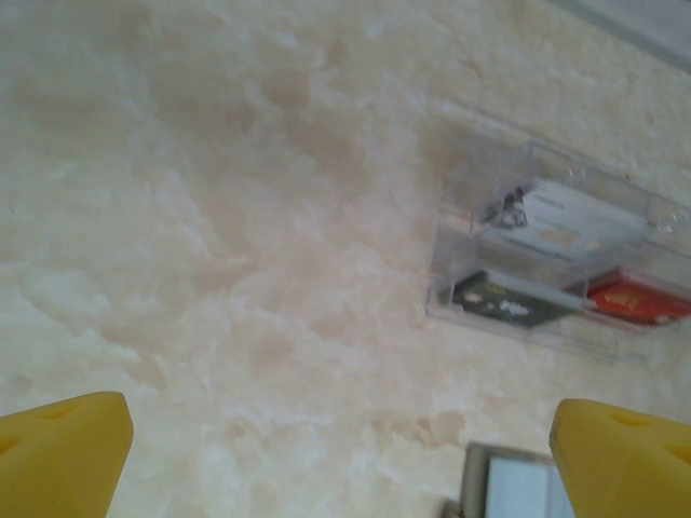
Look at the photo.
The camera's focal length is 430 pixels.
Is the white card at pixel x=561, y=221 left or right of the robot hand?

Right.

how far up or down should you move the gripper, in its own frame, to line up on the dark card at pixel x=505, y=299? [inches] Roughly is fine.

3in down.

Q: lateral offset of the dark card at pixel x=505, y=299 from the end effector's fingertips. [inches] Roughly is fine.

5in right.

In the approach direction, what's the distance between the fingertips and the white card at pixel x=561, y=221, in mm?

181mm.

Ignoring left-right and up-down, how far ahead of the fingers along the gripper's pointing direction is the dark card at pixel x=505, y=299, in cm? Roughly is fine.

19cm.

